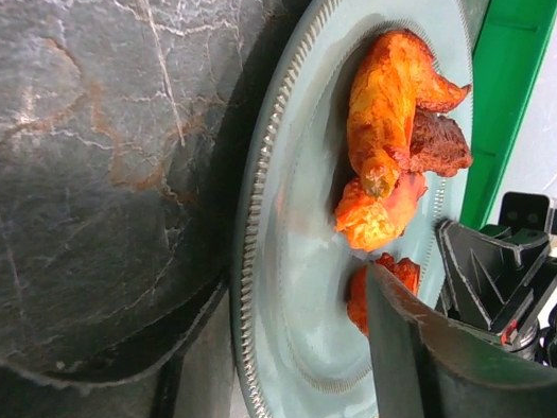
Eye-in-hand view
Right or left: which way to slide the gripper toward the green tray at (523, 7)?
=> I'd say right.
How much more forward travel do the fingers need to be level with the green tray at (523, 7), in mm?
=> Around 354 millimeters to go.
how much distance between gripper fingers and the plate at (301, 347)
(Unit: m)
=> Roughly 0.048 meters.
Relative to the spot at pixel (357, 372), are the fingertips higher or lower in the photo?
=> The fingertips are higher in the photo.
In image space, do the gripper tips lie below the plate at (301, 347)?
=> No.
